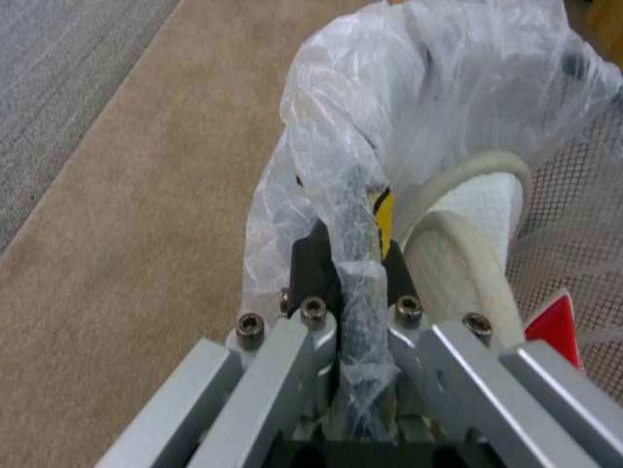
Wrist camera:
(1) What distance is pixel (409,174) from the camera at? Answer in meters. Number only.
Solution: 0.145
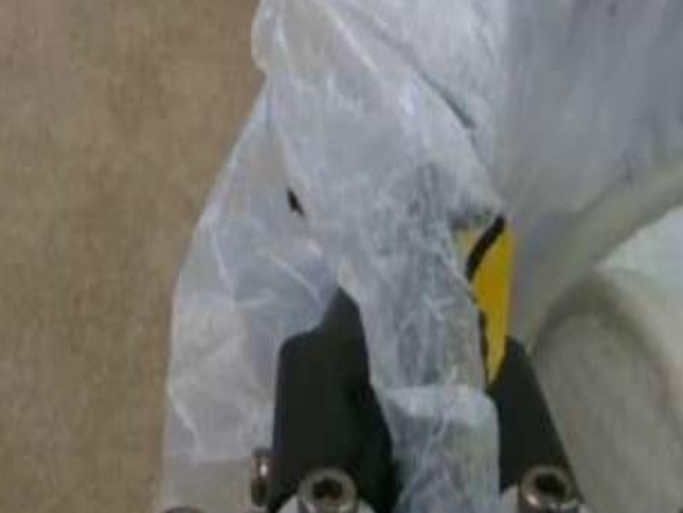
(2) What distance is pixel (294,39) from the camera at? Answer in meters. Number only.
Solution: 0.115
